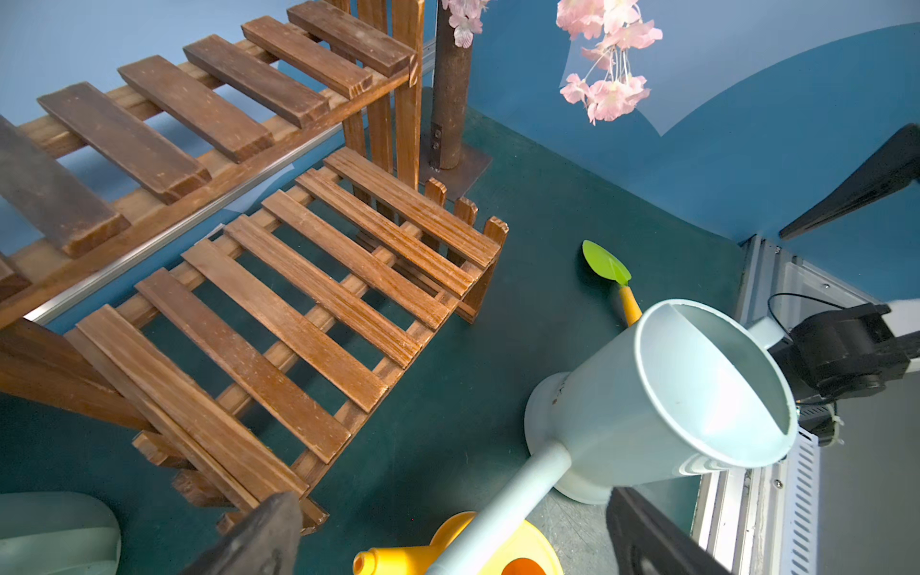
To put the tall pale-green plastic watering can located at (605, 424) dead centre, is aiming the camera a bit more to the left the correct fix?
No
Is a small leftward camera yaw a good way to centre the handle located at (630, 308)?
No
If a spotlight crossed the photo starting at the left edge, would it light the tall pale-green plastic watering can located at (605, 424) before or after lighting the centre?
After
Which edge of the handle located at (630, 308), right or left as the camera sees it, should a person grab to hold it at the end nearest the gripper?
Left
